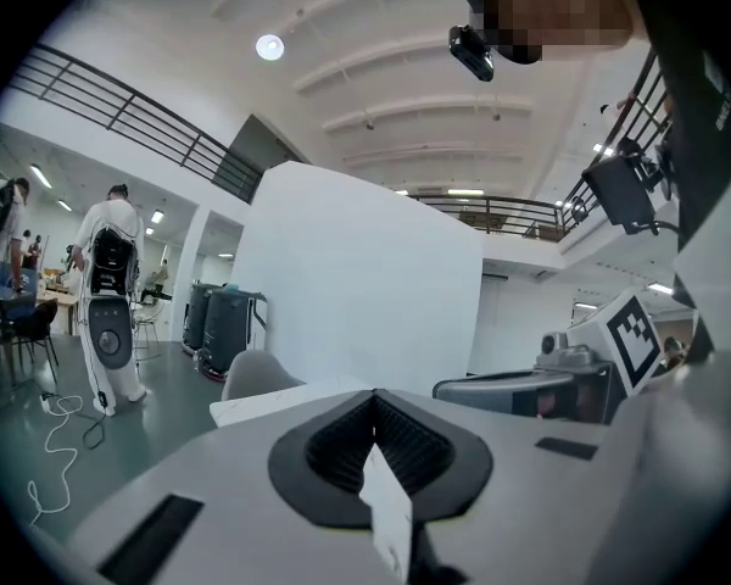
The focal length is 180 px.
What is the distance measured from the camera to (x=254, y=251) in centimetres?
273.9

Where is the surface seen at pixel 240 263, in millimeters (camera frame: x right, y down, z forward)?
(-2184, -509, 2862)

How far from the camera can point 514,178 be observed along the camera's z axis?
378.8cm

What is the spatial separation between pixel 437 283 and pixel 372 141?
15.750 feet

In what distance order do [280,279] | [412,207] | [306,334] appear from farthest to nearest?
[280,279]
[306,334]
[412,207]

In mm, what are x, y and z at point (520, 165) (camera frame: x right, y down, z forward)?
(3960, -3304, 3313)

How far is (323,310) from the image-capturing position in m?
1.992

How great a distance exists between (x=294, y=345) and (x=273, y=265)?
3.894 ft

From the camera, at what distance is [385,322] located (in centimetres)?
169.0

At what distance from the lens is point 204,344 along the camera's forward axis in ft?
5.712

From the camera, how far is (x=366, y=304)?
5.892ft

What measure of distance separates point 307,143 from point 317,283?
416.6 cm

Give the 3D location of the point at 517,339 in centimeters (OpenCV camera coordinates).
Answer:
(291.6, 89.4, 288.1)

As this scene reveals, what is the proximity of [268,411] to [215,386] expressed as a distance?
171.8 cm

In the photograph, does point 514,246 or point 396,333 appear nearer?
point 396,333

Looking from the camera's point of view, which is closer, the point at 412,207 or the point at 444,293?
the point at 444,293

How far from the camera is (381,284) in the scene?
1761mm

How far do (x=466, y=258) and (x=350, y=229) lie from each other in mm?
1245

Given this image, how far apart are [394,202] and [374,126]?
3.667 meters

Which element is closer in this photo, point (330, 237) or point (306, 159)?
point (330, 237)

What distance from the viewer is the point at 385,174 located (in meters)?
5.295

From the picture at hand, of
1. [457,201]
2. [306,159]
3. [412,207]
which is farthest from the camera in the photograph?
[306,159]

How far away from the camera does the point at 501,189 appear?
4267mm
